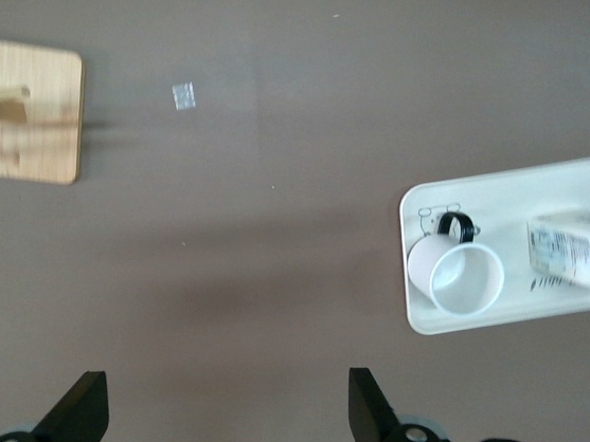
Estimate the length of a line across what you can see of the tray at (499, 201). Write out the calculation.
Real size: about 22.5 cm
Edges: (489, 173), (512, 322)
Size in pixels = sqrt((512 - 489)^2 + (322 - 173)^2) = 151 px
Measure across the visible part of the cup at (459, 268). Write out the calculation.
Real size: about 12.0 cm
Edges: (427, 236), (493, 302)
Size in pixels = sqrt((493 - 427)^2 + (302 - 236)^2) = 93 px
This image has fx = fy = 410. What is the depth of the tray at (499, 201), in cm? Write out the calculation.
Depth = focal length * real size / size in pixels = 410 * 22.5 / 151 = 61.1 cm
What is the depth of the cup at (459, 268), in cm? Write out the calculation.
Depth = focal length * real size / size in pixels = 410 * 12.0 / 93 = 52.9 cm
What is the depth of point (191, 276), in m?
0.561
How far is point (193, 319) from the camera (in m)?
0.571
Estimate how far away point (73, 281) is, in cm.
55.2
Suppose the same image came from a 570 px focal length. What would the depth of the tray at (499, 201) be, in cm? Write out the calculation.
Depth = focal length * real size / size in pixels = 570 * 22.5 / 151 = 84.9 cm
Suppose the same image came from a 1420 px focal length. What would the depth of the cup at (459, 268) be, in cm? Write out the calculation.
Depth = focal length * real size / size in pixels = 1420 * 12.0 / 93 = 183.2 cm
